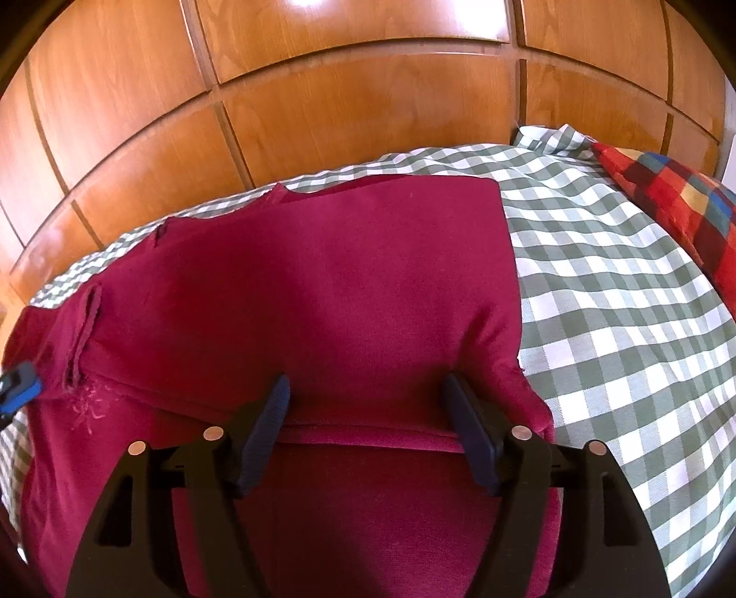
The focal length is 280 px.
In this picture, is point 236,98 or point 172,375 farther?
point 236,98

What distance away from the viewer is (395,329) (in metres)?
0.12

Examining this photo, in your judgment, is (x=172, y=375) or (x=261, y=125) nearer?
(x=172, y=375)

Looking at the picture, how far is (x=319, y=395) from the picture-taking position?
0.12 metres

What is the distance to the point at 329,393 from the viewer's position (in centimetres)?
11.5

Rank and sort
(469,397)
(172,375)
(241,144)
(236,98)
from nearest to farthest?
(469,397) < (172,375) < (236,98) < (241,144)

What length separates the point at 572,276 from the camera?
0.14 m

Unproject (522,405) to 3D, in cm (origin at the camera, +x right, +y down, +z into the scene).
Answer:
(6.4, 4.0, 9.9)

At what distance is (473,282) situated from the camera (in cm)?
13.1

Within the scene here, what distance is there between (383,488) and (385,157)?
31.5 centimetres

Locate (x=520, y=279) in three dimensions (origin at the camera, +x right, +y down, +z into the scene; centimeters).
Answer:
(9.0, -1.6, 14.8)

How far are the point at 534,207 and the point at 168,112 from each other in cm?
46.2

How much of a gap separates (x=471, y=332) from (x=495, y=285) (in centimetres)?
3.0

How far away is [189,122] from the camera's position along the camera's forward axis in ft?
0.90

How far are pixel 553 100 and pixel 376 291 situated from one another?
0.41 meters

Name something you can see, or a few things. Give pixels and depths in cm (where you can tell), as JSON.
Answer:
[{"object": "green-and-white checked bedspread", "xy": [620, 322]}, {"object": "dark red garment", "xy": [322, 285], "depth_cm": 13.4}, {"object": "glossy wooden panelled wall", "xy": [345, 91], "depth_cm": 27.4}]

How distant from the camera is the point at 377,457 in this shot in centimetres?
9.6

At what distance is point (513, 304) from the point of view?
0.13 meters
